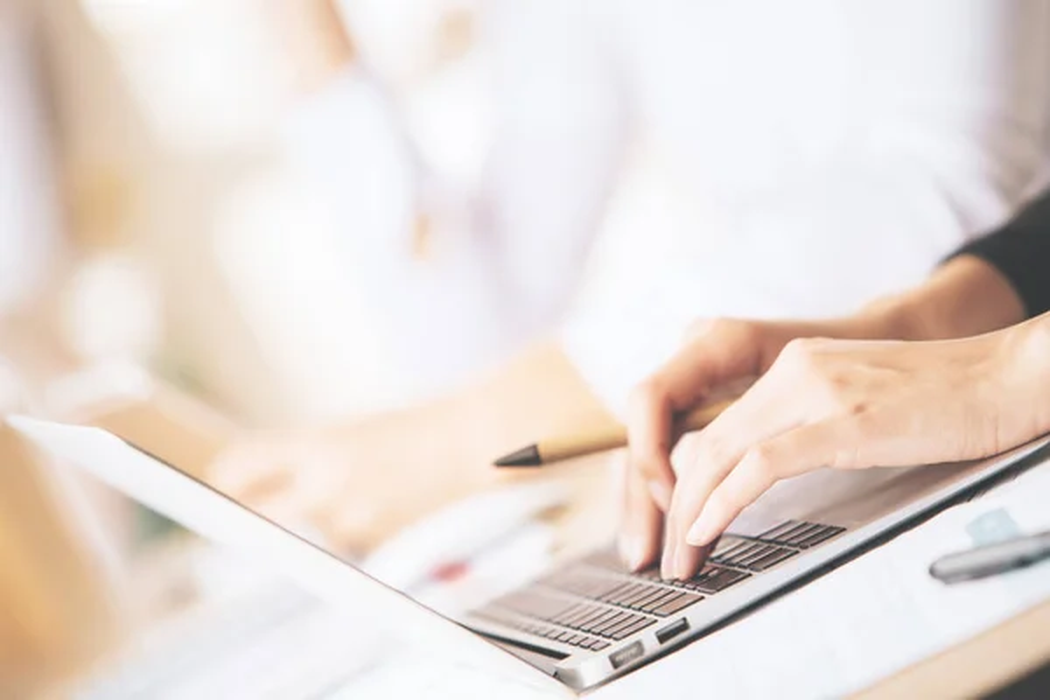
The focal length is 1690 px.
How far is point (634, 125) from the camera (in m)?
0.965
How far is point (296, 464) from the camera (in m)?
0.937
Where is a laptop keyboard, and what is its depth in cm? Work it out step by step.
Pixel: (639, 597)
Edge pixels: (475, 615), (839, 531)
Size in the image = sqrt((839 - 475)^2 + (615 - 531)^2) = 374 px
Actual size ≈ 16.0 cm
Distance from the camera = focal length * actual size / size in the image = 1690 * 16.0 / 374 = 72.3 cm
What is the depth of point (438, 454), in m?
0.957
